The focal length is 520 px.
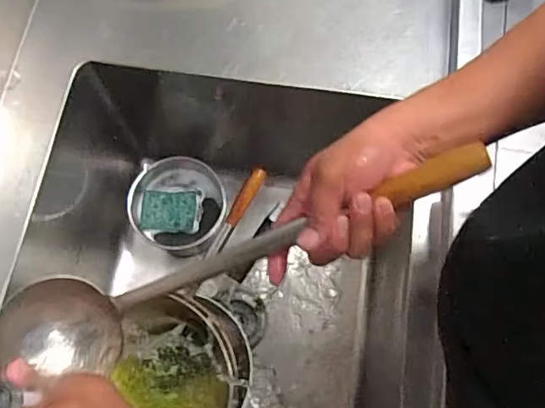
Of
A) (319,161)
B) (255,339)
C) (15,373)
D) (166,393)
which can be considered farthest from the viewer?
(255,339)

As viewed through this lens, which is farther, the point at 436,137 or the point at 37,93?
the point at 37,93

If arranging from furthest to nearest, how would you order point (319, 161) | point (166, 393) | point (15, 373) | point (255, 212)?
point (255, 212)
point (166, 393)
point (15, 373)
point (319, 161)

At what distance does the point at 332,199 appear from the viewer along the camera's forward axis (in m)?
0.429

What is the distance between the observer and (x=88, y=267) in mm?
1077

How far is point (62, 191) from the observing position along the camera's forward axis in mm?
1022

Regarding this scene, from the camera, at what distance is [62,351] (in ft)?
1.910

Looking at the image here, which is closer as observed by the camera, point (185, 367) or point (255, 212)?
point (185, 367)

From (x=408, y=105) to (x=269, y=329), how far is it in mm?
653

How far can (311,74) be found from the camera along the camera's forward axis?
0.762 meters

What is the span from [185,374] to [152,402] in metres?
0.069

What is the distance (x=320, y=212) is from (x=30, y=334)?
36.7 cm

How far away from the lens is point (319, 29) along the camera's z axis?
2.588 feet

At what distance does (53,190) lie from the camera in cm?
101.5

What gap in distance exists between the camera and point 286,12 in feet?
2.593

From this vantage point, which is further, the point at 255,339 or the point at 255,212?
the point at 255,212

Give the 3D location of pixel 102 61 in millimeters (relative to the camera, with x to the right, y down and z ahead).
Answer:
(-250, -210, 777)

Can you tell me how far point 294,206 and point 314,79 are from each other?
0.350 meters

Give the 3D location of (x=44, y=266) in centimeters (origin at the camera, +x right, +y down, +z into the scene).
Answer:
(-44.1, 12.1, 102.8)

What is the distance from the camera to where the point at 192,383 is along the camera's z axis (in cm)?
86.5

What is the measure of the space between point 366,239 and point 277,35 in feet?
1.481

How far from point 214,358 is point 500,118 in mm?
483

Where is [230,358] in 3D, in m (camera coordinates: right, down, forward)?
(-0.063, 0.230, 0.783)
